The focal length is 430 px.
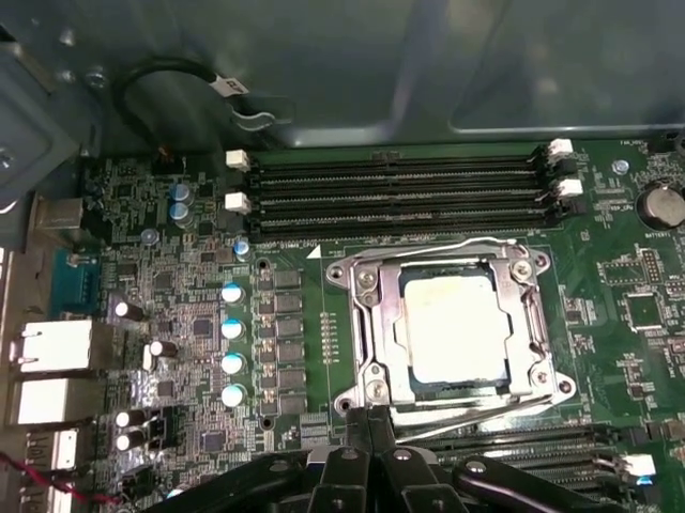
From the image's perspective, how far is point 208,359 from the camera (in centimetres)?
17.8

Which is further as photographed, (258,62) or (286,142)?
(286,142)

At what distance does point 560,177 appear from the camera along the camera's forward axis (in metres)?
0.194

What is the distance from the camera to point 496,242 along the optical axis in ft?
0.642

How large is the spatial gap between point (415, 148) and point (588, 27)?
3.30 inches

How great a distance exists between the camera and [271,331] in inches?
7.12

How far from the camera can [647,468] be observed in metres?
0.158

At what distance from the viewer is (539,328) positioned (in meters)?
0.184

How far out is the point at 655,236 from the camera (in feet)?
0.670

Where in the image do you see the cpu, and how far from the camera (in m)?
(454, 327), 0.179 m

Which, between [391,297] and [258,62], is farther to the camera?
[391,297]

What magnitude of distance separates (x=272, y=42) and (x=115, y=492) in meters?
0.178

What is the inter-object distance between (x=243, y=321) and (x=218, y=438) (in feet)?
0.157

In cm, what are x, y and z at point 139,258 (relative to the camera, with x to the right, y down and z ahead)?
(-8.9, -0.2, 18.8)

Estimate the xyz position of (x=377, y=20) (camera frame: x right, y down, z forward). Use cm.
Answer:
(1.2, -8.1, 14.0)

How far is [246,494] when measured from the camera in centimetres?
9.7

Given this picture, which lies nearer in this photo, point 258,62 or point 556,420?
point 258,62

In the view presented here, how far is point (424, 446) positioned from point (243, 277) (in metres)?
0.104
